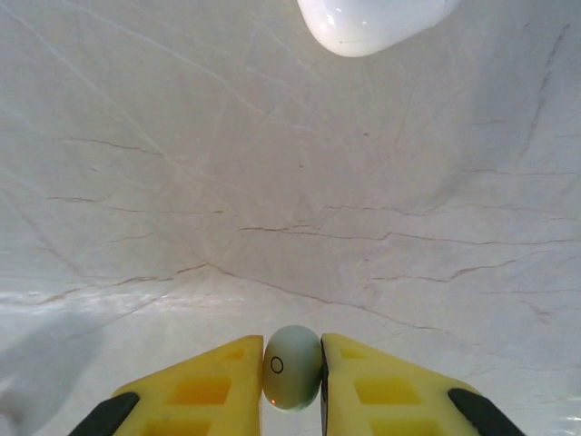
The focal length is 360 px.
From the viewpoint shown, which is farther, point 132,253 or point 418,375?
point 132,253

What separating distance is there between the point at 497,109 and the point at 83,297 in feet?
0.478

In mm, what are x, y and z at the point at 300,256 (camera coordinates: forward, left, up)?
(119, -5, -12)

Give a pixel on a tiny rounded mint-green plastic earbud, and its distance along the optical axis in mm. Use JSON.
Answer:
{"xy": [292, 368], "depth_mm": 82}

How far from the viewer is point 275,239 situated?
0.115 metres

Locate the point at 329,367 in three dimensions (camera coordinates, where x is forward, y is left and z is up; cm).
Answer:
(7.2, -0.9, -3.0)

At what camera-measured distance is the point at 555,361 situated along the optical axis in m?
0.163

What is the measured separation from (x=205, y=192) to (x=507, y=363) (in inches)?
5.93

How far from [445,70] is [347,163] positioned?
0.137 feet

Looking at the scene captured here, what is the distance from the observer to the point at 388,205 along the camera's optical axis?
0.120 m

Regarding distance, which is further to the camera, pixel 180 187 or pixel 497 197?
pixel 497 197

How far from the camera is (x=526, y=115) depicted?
0.121 meters

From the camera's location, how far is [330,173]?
113 mm

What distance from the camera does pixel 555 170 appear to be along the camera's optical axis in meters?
0.131

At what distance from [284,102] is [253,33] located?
0.020 m

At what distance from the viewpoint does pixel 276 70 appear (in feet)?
0.328

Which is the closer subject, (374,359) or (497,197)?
(374,359)

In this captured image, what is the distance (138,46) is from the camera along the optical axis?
91 mm
